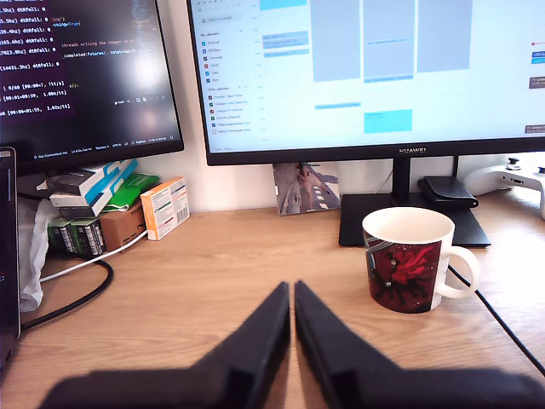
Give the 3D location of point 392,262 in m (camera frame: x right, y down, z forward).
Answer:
(0.105, 0.053, 0.345)

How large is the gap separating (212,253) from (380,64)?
12.85 inches

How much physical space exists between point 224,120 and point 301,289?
433 millimetres

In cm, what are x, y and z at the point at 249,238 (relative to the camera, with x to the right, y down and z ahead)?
(-3.8, 5.1, 56.1)

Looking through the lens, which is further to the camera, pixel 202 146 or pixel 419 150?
pixel 202 146

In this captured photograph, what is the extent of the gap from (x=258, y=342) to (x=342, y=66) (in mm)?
446

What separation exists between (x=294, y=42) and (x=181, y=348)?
37.2 centimetres

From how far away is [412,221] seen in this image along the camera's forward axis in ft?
1.319

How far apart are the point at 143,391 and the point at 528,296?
15.65 inches

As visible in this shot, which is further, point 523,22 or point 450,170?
point 450,170

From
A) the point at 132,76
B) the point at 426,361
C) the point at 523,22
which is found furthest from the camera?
the point at 132,76

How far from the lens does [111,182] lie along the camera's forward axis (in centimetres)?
58.7

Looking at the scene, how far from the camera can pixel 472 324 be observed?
33.5cm

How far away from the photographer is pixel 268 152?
0.529 metres

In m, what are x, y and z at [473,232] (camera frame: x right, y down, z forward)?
(0.244, 0.036, 0.476)

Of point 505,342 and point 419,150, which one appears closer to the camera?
point 505,342

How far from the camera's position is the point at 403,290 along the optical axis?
351 mm

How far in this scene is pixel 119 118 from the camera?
0.558 metres

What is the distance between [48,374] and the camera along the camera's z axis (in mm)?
349

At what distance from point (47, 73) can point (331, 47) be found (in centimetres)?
36.6

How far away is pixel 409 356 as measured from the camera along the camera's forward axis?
31.2 centimetres

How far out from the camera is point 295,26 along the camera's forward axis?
1.550 ft

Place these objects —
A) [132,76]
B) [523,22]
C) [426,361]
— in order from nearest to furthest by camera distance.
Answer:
[426,361]
[523,22]
[132,76]
